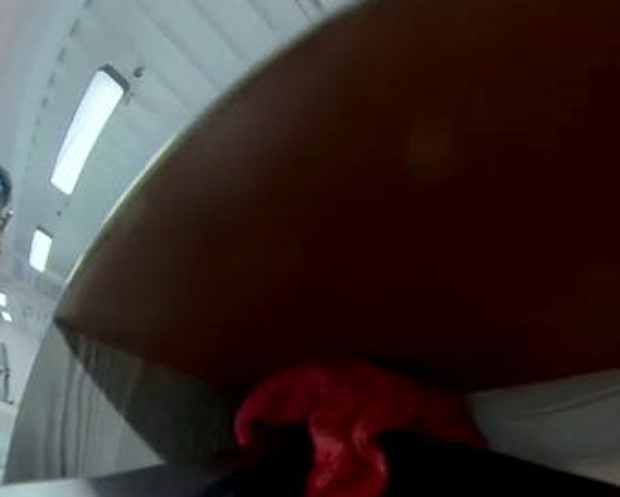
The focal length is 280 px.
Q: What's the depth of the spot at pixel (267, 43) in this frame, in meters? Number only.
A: 1.406
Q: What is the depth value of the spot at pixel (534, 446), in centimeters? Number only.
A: 6.7
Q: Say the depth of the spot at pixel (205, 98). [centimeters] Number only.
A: 169.3
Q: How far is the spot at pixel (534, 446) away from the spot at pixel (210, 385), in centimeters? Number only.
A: 15.5
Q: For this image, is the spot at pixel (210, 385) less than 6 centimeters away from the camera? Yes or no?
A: no
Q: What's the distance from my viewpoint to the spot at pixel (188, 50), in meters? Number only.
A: 1.461
